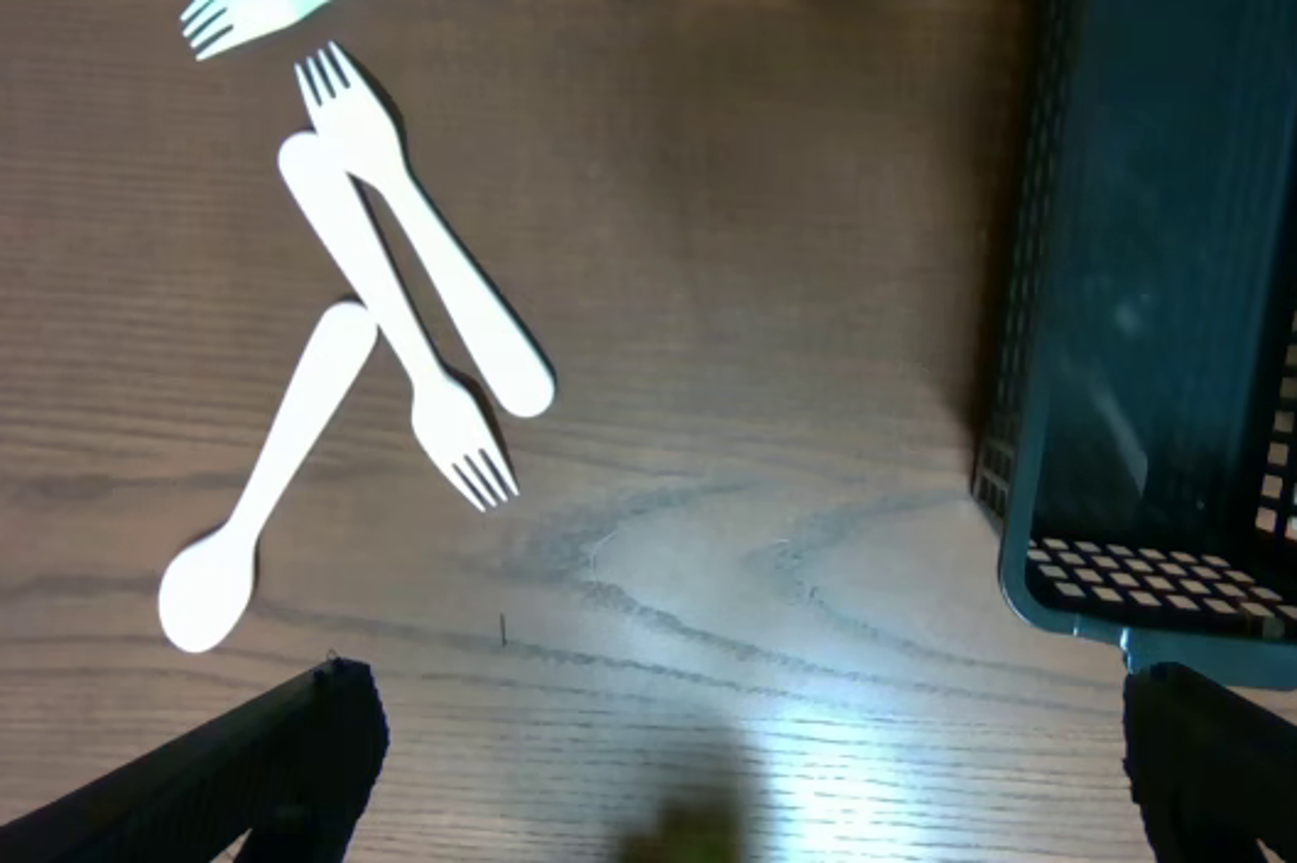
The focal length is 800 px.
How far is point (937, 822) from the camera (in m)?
0.330
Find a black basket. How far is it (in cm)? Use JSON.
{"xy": [1271, 190], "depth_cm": 30.1}
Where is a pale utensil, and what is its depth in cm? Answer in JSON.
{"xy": [351, 118], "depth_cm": 30.2}
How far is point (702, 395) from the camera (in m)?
0.313
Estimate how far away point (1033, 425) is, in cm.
22.5
